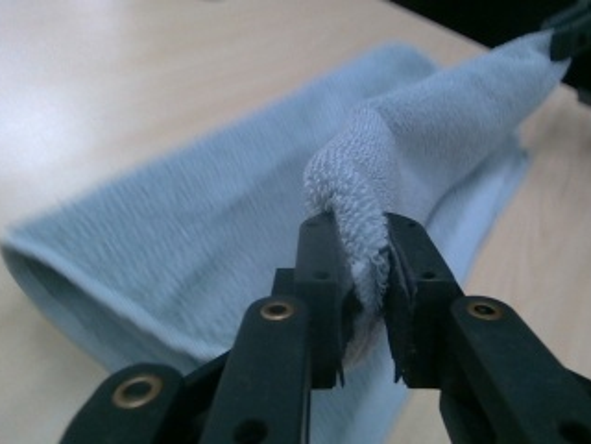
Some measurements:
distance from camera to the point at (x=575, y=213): 0.32 metres
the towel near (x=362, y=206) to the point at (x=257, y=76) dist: 0.28 metres
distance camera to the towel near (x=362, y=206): 0.11 metres
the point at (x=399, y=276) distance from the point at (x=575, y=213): 0.32 metres
